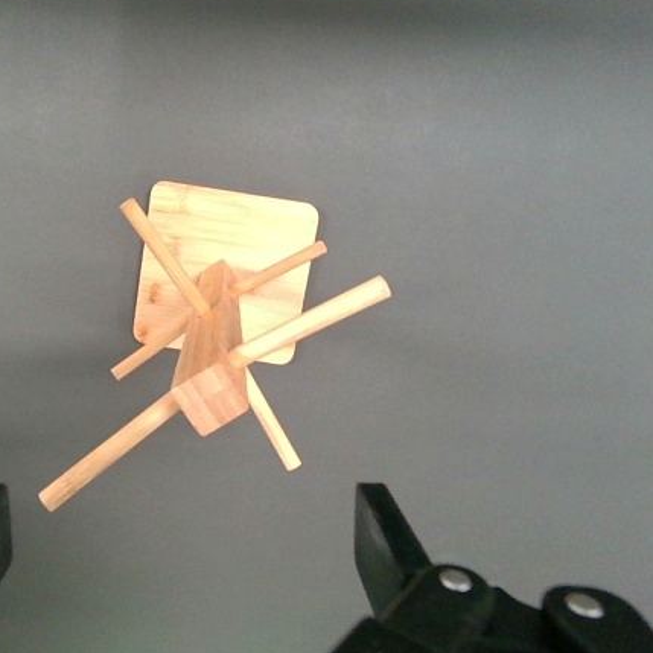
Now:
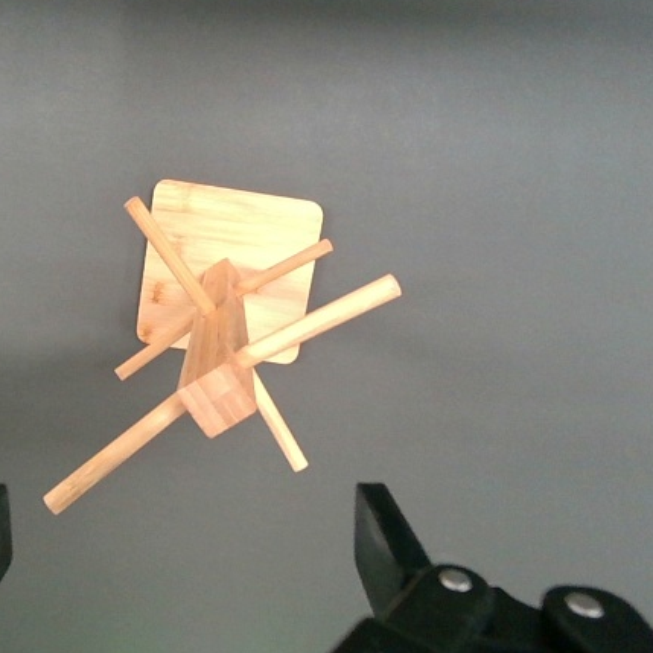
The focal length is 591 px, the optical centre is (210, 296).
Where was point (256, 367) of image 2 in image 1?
[249, 367]
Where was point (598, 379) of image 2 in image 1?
[591, 381]
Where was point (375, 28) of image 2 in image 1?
[370, 31]
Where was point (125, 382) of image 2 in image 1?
[121, 382]
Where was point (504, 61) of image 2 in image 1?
[498, 65]
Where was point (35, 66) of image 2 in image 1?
[34, 68]
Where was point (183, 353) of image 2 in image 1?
[177, 353]
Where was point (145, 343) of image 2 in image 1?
[141, 343]
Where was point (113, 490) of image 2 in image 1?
[109, 490]
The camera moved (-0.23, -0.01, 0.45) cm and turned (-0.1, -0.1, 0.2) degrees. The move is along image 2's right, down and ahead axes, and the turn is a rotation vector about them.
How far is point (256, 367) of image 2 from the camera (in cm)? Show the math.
In image 1: (249, 367)
Lens distortion: small
With the camera's turn undone = (249, 367) rotated by (0.1, 0.1, -0.2) degrees = (250, 366)
Shift in x = 250 - 256 = -6 px, too small to triangulate
Depth ≈ 60.3 cm
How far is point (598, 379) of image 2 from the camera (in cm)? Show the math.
In image 1: (591, 381)
Lens distortion: small
With the camera's turn undone = (591, 381) rotated by (0.1, 0.1, -0.2) degrees = (593, 379)
Shift in x = 593 - 598 = -5 px, too small to triangulate
Depth ≈ 59.7 cm
